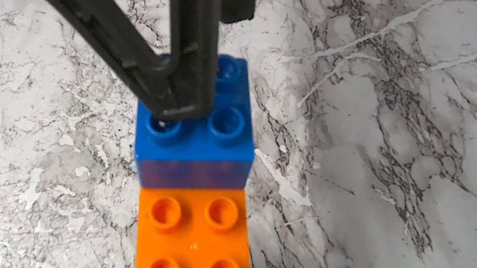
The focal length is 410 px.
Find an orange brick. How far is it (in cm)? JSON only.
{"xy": [194, 239], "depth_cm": 11.2}
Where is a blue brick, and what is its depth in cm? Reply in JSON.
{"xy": [194, 154], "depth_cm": 11.0}
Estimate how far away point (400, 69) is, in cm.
30.9
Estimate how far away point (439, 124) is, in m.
0.29
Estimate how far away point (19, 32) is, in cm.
32.3
